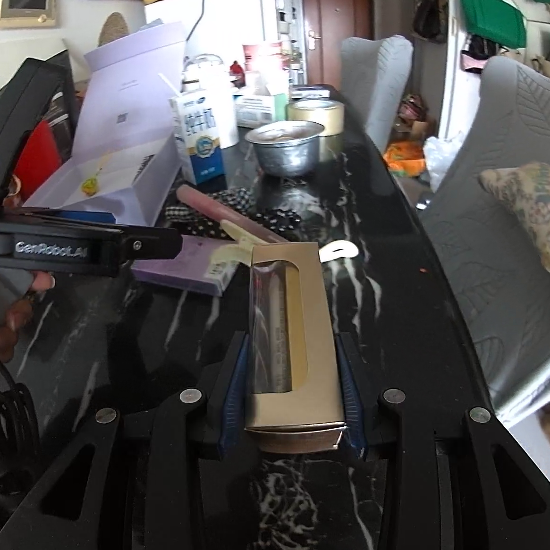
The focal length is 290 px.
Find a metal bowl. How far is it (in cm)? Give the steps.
Pixel: (287, 146)
Endpoints: (253, 148), (320, 149)
Span in the image = sqrt((320 - 253)**2 + (149 - 148)**2) = 67 px
True span ~ 7.8 cm
Depth = focal length * true span / span in the image = 290 * 7.8 / 67 = 33.8 cm
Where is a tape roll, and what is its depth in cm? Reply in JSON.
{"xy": [326, 112], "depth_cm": 44.5}
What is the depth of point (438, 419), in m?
0.067
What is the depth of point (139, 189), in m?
0.263
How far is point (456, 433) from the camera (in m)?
0.061
